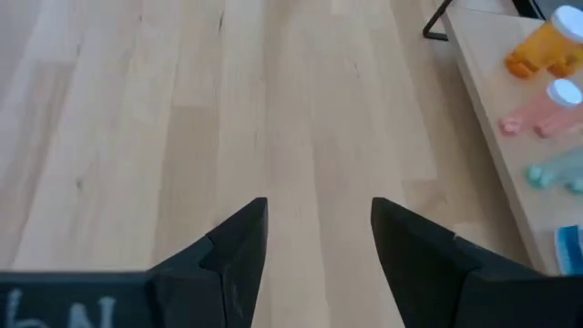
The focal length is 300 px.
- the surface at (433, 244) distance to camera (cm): 7
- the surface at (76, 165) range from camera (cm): 25
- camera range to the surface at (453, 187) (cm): 32
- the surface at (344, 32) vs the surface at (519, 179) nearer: surface at (519, 179)
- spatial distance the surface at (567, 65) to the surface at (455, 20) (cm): 14
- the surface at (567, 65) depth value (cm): 35
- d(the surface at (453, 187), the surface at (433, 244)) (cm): 29
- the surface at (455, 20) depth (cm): 37
